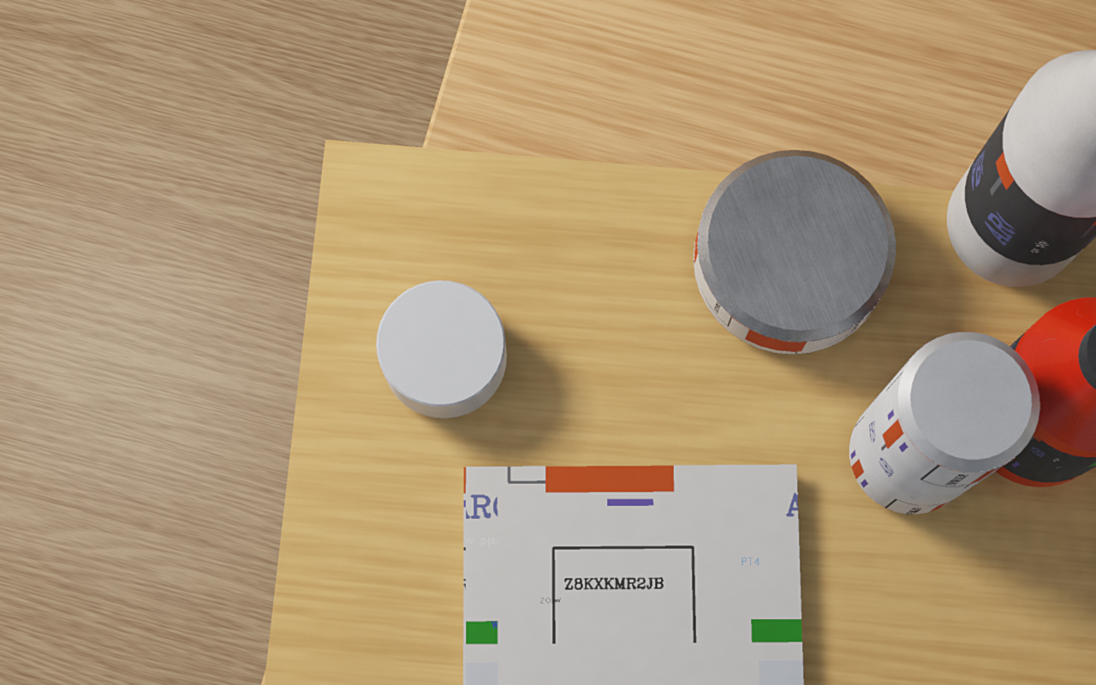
depth of the can seen at (794,252)
86.7 centimetres
Does the cylinder seen at (442,348) fall at a range of less than 41 centimetres from the camera? Yes or no?
no
Please estimate how far the can seen at (794,252) lies from the cylinder seen at (442,348).
15.5 centimetres
camera to the spot at pixel (2,608) distance pls
162.8 centimetres
Compute the depth of the spot at pixel (733,280) in camera coordinates.
86.5 centimetres
Please tell me the depth of the spot at pixel (548,503) as seen from the camera.
87.1 centimetres
